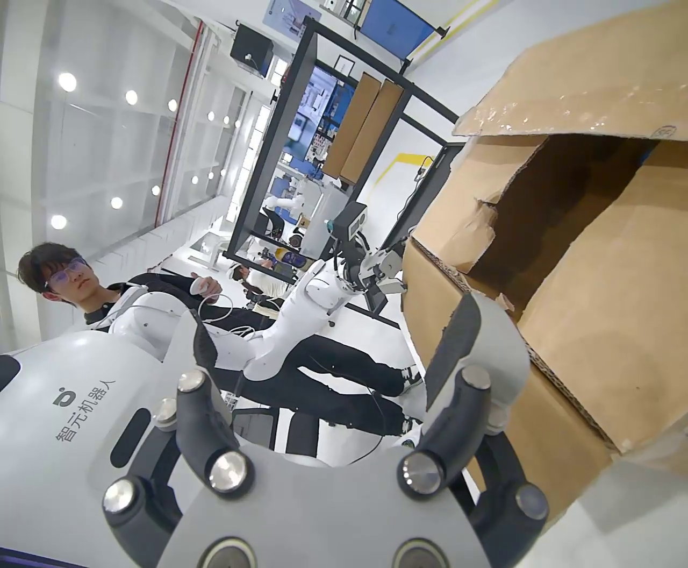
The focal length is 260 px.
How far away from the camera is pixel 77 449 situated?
243 millimetres

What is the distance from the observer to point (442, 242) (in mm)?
263

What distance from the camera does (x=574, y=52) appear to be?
0.578ft

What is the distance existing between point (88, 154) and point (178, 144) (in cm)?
140.1

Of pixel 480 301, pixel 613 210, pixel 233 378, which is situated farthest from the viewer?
pixel 233 378

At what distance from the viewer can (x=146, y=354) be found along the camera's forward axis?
1.191 feet

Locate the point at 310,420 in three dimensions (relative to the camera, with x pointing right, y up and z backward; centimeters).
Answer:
(-11.0, -55.6, -106.0)

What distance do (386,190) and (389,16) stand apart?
187.5cm

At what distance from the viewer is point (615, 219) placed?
0.452 feet

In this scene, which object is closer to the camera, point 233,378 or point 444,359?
point 444,359

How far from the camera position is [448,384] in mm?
76

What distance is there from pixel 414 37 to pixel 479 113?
359.5cm

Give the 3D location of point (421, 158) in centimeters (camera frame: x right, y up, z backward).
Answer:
(69.1, 103.3, -210.5)

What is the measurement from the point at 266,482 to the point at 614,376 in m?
0.152

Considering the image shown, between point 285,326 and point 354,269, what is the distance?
0.842ft

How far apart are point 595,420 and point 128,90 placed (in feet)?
15.972

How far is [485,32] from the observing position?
1864mm

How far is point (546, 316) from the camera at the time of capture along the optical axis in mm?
151

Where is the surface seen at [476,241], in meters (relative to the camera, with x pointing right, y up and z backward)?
(0.123, 0.037, -0.228)

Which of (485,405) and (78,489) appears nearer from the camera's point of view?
(485,405)

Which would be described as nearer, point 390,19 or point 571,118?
point 571,118

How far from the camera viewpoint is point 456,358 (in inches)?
3.17

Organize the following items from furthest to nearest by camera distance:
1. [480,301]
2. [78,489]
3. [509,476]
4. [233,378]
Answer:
[233,378] > [78,489] > [480,301] > [509,476]
